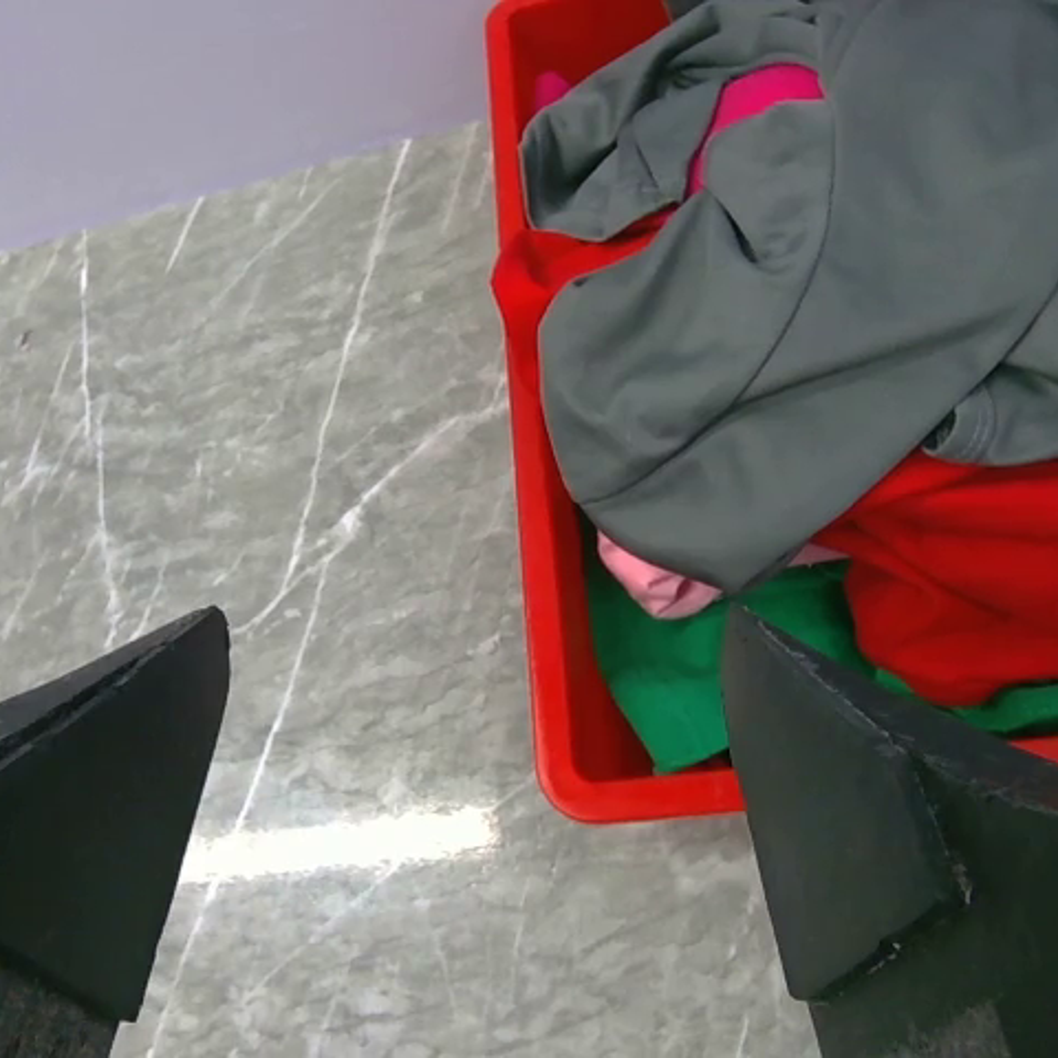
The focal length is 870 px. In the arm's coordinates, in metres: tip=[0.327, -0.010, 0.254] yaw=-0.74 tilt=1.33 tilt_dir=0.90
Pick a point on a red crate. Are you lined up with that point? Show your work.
Red crate: at (594, 765)
Going straight down, the gripper lands at: (614, 785)
Offset right in the image: about -0.009 m
Offset up in the image: about 0.010 m
Image right, in the arm's axes = (cos(yaw), sin(yaw)) = (cos(-0.74), sin(-0.74)) = (0.738, -0.674)
Image up, in the arm's axes = (-sin(yaw), cos(yaw)) = (0.674, 0.738)
Move = offset right * image right + offset up * image up = -0.009 * (0.738, -0.674) + 0.010 * (0.674, 0.738) = (0.000, 0.013) m
Target = tip + move = (0.327, -0.010) + (0.000, 0.013) = (0.327, 0.003) m
Distance to move = sqrt(0.000^2 + 0.013^2) = 0.013 m
Lined up (within 0.02 m)? 0.013 < 0.02, so yes
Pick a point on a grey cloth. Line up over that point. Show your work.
Grey cloth: at (946, 243)
Going straight down, the gripper lands at: (614, 785)
Offset right in the image: about 0.126 m
Offset up in the image: about 0.158 m
Image right, in the arm's axes = (cos(yaw), sin(yaw)) = (cos(-0.74), sin(-0.74)) = (0.738, -0.674)
Image up, in the arm's axes = (-sin(yaw), cos(yaw)) = (0.674, 0.738)
Move = offset right * image right + offset up * image up = 0.126 * (0.738, -0.674) + 0.158 * (0.674, 0.738) = (0.199, 0.032) m
Target = tip + move = (0.327, -0.010) + (0.199, 0.032) = (0.526, 0.022) m
Distance to move = sqrt(0.199^2 + 0.032^2) = 0.202 m
Lined up to begin with (within 0.02 m)? 0.202 >= 0.02, so no
